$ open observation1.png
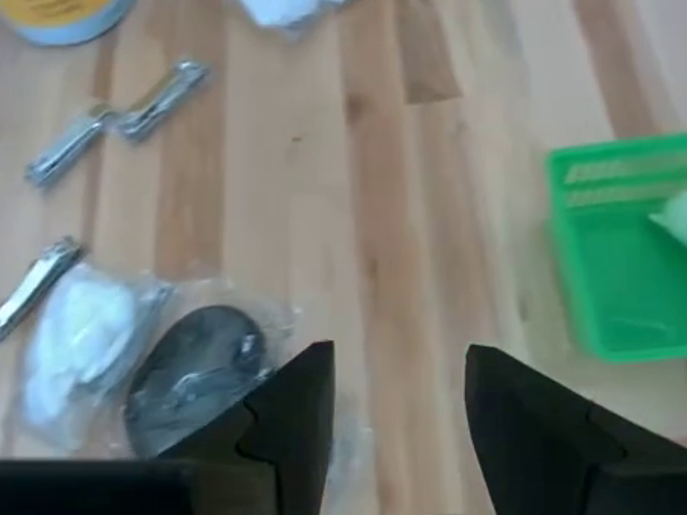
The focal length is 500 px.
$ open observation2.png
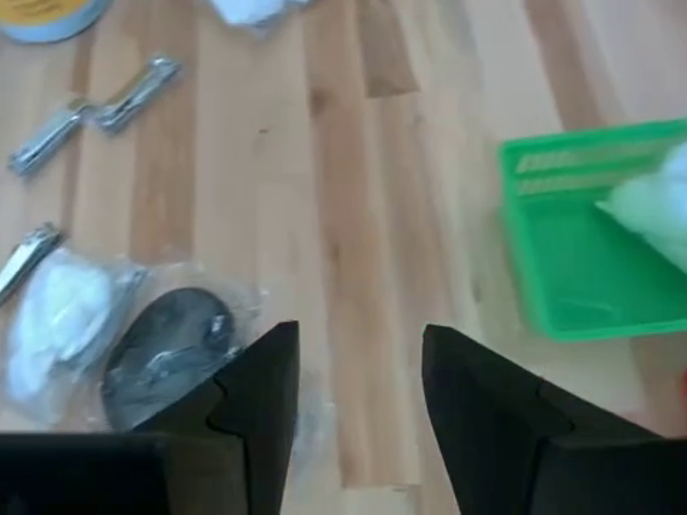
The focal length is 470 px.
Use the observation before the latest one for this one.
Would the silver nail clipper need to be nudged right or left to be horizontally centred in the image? right
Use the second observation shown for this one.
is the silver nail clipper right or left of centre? left
